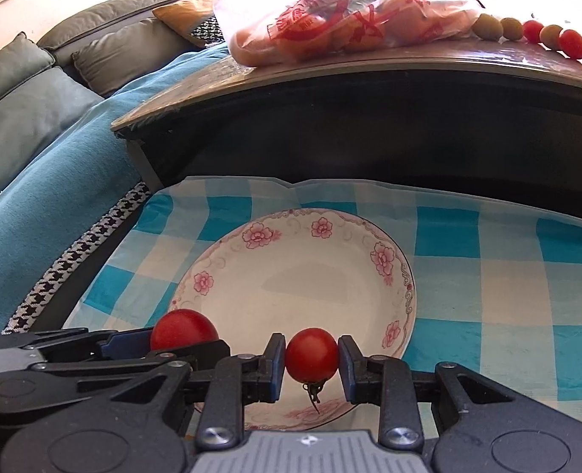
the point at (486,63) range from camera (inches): 6
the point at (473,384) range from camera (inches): 3
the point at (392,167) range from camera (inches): 10
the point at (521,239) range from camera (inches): 8
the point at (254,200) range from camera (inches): 13
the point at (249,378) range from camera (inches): 4
